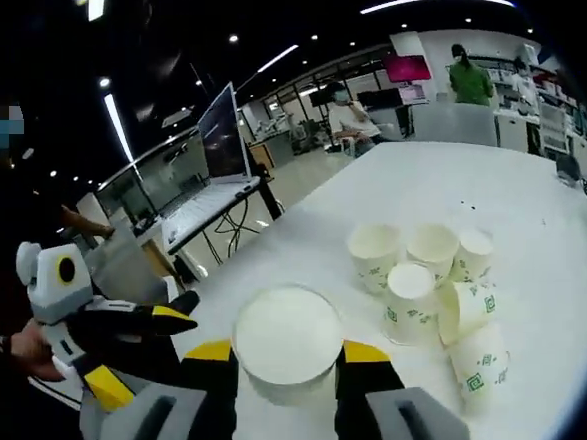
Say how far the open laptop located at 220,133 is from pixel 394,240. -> roughly 49.3 cm
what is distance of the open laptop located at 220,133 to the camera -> roughly 51.1 cm
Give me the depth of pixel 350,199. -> roughly 58.2 cm
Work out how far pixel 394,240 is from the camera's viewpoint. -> roughly 25.2 cm
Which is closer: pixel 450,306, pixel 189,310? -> pixel 450,306
